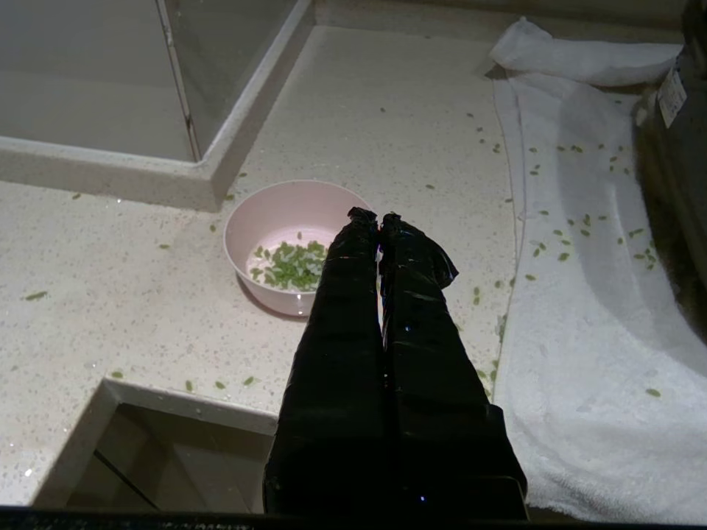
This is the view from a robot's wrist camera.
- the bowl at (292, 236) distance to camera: 41.7 centimeters
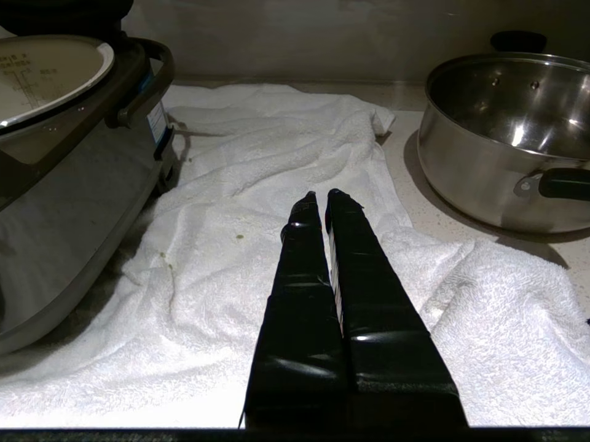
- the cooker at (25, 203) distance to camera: 26.0 centimeters
